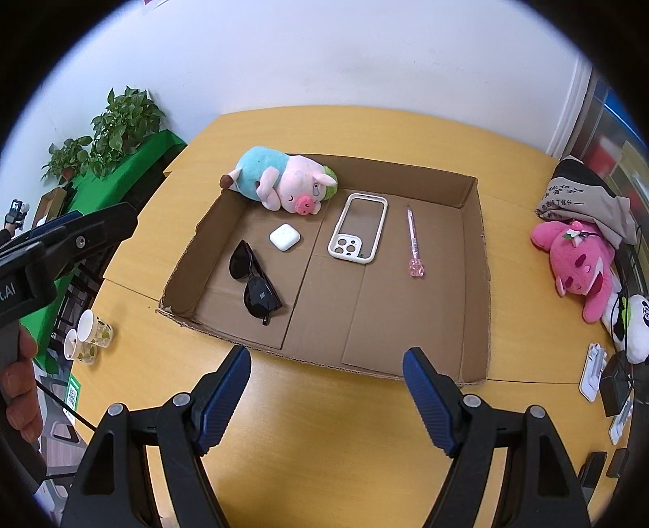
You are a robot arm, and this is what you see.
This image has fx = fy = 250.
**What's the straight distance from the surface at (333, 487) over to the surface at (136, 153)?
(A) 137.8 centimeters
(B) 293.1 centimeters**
(A)

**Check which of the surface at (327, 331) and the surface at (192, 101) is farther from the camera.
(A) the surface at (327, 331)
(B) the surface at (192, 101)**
(B)

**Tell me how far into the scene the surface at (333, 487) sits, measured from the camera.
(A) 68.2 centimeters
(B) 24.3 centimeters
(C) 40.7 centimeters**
(B)

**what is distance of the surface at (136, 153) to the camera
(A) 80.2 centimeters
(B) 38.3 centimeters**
(A)

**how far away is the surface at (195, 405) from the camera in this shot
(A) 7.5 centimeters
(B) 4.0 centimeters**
(A)

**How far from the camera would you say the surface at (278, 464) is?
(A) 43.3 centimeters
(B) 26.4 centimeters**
(B)

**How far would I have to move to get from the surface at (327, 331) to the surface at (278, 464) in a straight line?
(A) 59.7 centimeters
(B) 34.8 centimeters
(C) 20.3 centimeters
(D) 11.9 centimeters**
(C)

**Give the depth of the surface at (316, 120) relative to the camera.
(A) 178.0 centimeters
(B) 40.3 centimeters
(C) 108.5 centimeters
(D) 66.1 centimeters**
(D)

